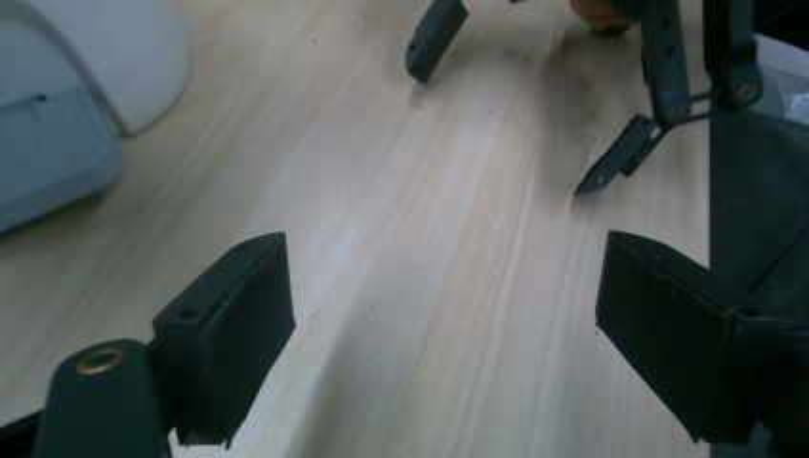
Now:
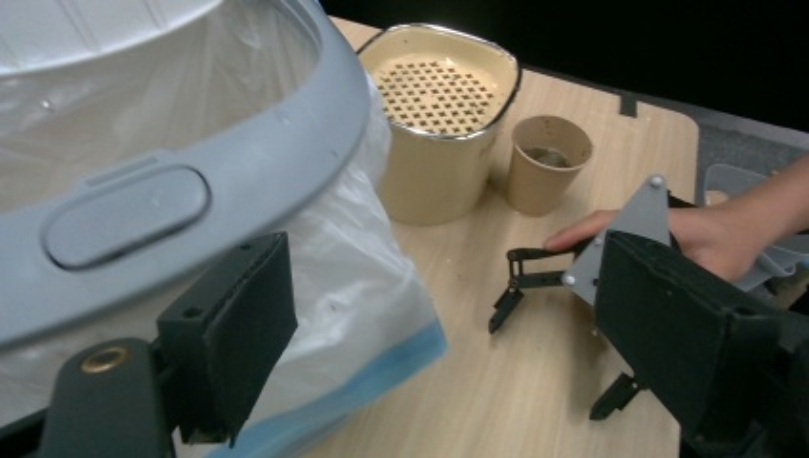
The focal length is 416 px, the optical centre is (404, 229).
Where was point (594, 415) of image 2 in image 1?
[581, 190]
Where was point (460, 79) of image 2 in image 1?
out of view
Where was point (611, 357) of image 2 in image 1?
[605, 124]
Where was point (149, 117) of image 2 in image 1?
out of view
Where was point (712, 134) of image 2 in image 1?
hidden
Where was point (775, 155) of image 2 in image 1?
hidden
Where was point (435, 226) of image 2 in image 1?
out of view
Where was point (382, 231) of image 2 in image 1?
out of view
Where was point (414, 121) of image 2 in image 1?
out of view
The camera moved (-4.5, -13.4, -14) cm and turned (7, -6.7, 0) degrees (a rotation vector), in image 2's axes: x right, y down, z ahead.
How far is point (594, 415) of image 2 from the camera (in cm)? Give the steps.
In image 1: (581, 190)
Lens distortion: small
Without the rotation = (581, 190) rotated by (-7, 6.7, 0) degrees = (641, 240)
Parallax in y = 240 - 415 = -175 px
Pixels from centre = 240 - 229 = 11 px
Depth = (focal length * move down - pixels from centre * move ahead) / parallax = (416 * (-13.4) - 11 * (-14)) / (-175) = (-5574.4 - (-154)) / (-175) = -5420.4 / (-175) = 31.0 cm
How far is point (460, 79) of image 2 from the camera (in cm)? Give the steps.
In image 1: out of view, so can't triangulate
Depth ~ 38.8 cm
